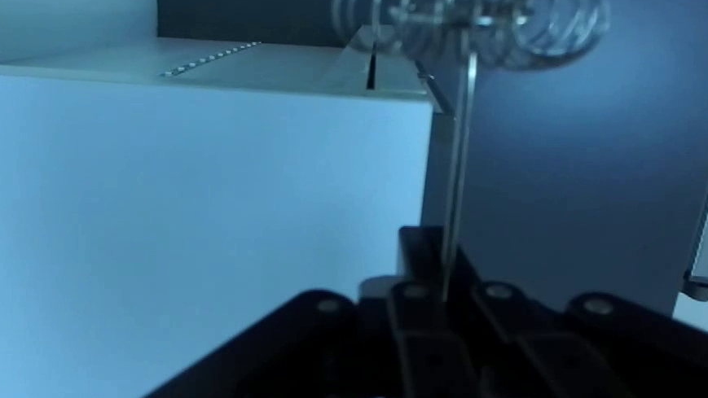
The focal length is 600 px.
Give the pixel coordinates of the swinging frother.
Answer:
(471, 63)

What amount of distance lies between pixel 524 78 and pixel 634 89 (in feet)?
0.48

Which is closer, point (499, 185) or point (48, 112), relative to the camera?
point (48, 112)

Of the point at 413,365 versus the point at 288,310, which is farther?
the point at 288,310

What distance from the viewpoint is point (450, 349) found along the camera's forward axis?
0.10 metres

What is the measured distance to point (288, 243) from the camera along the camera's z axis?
0.22 meters

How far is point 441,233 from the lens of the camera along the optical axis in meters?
0.15

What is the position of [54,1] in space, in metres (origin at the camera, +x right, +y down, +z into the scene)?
(-0.274, -0.181, 0.521)

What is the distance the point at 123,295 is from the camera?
23.1 cm

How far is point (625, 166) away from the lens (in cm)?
86.3

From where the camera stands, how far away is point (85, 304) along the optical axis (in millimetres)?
232

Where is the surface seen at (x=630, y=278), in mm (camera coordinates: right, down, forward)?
(404, 117, 923)

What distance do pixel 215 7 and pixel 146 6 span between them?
9.1cm

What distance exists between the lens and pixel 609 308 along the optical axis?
0.12 metres

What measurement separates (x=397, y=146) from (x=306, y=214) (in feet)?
0.14

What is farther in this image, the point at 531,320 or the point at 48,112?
the point at 48,112

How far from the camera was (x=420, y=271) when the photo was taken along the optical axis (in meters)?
0.13

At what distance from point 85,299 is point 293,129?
0.360ft
